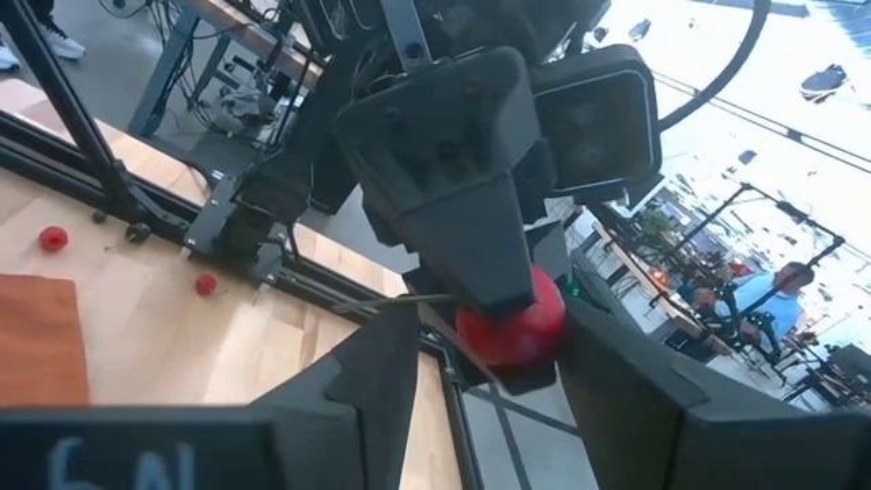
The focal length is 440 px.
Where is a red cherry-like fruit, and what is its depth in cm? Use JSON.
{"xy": [512, 340], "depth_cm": 9.8}
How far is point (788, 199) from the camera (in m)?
3.61
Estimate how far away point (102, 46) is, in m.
2.23
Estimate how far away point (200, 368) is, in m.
0.46
